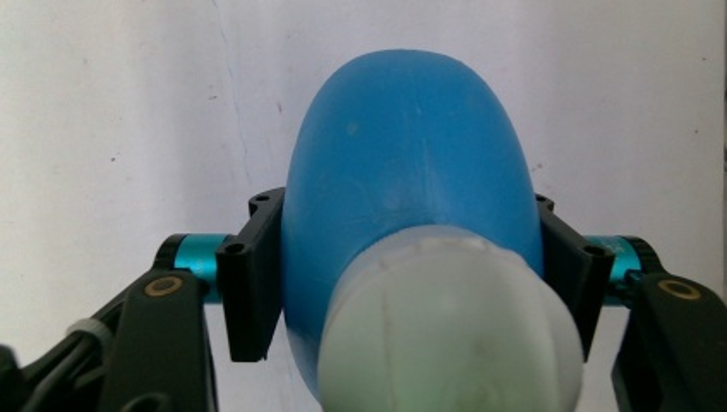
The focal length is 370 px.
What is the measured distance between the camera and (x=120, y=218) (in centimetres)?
22.7

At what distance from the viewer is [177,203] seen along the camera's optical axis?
22.8 cm

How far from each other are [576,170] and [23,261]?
35.1cm

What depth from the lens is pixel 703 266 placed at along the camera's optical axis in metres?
0.250

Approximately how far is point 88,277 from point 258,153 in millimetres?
133

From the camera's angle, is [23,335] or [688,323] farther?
[23,335]

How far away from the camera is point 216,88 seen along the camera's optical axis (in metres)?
0.220

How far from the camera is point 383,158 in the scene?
80 mm

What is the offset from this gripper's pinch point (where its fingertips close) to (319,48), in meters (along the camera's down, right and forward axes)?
(-0.100, -0.036, 0.106)

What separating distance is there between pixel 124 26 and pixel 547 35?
25.0 cm

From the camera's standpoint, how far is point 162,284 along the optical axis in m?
0.071

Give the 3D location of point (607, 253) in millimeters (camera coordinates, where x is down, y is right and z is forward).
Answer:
(10, 51, 78)

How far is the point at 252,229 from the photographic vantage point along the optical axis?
8.7cm

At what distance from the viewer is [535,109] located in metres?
0.230

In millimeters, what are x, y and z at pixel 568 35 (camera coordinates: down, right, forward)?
(-104, 125, 225)

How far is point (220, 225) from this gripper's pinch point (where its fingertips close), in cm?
15.3

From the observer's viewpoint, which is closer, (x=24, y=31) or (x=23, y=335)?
(x=24, y=31)

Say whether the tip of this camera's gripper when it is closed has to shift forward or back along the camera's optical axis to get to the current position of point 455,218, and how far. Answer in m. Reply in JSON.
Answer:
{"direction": "back", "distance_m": 0.037}

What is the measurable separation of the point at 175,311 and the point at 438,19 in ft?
0.712

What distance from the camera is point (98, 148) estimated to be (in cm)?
22.1

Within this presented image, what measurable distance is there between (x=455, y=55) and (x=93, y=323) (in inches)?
8.61

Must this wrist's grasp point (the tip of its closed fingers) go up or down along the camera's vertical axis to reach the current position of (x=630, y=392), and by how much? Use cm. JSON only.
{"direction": "down", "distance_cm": 2.8}

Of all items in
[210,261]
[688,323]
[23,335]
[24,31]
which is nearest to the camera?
[688,323]

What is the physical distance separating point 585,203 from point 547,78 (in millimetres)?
84

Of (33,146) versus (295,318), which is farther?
(33,146)

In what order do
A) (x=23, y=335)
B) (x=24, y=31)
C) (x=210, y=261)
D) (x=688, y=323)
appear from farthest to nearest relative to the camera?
(x=23, y=335), (x=24, y=31), (x=210, y=261), (x=688, y=323)

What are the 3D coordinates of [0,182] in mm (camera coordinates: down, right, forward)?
(-14, -217, 221)
